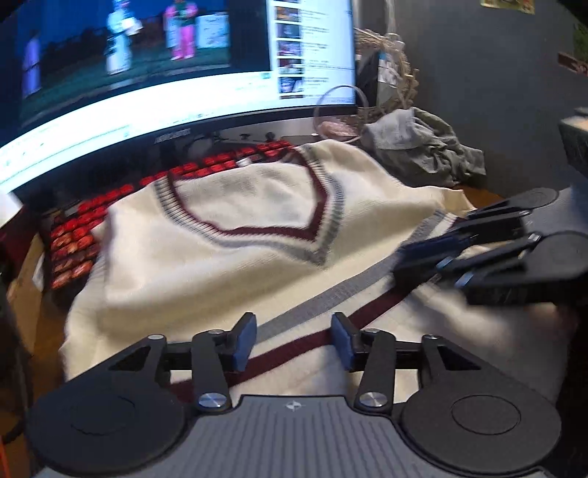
Operator: distance from camera to the sweater vest at (x=220, y=265), in inches?
Robot: I'd say 7.3 inches.
Operator: What's the 3D distance the red-lit keyboard at (x=84, y=235) to the sweater vest at (x=220, y=265), in inches?
Robot: 6.7 inches
Operator: 16 inches: is the red-lit keyboard at (x=84, y=235) farther than that from the camera?
Robot: no
